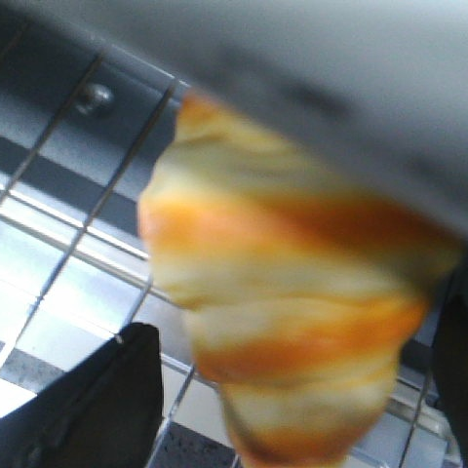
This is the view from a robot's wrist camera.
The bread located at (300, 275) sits 1 in from the gripper's fingertips.
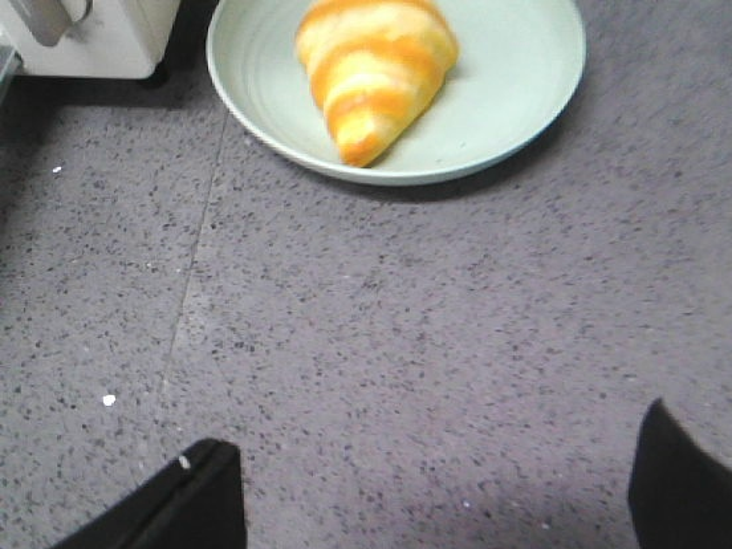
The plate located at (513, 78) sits 11 in from the gripper's fingertips.
